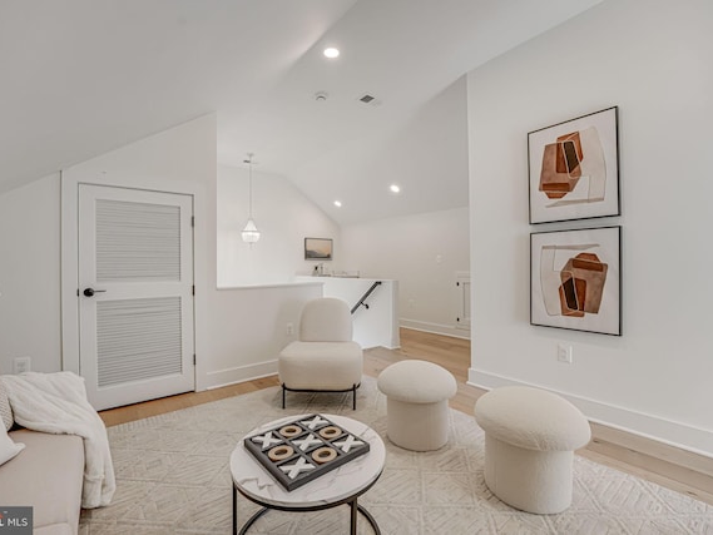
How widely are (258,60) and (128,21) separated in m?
1.39

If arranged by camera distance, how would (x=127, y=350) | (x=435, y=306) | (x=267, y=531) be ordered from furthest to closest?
(x=435, y=306), (x=127, y=350), (x=267, y=531)

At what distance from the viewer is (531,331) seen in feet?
9.76

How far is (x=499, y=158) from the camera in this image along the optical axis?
316 centimetres

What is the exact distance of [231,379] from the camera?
348 cm

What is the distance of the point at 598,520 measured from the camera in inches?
64.8

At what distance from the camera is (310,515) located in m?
1.67

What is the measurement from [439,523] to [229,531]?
0.92 m

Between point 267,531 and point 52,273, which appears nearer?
point 267,531

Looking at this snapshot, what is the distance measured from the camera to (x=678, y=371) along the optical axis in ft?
7.46

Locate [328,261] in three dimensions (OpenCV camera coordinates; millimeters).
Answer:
(-600, -137, 7744)

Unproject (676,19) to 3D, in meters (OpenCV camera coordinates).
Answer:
(1.91, -1.49, 2.23)

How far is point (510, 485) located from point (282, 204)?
6.14 meters

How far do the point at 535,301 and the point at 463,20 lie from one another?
2.12 metres

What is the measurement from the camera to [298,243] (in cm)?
725

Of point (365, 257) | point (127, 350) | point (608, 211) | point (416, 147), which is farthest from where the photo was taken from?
point (365, 257)

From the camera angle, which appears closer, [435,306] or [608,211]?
[608,211]

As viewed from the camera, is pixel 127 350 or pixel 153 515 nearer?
pixel 153 515

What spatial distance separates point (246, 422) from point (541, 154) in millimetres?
2986

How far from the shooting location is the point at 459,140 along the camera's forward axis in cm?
451

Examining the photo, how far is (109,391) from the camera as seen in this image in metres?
2.89

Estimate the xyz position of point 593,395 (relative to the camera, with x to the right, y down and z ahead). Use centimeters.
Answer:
(168, 91, 263)

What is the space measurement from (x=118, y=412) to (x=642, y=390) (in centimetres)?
379
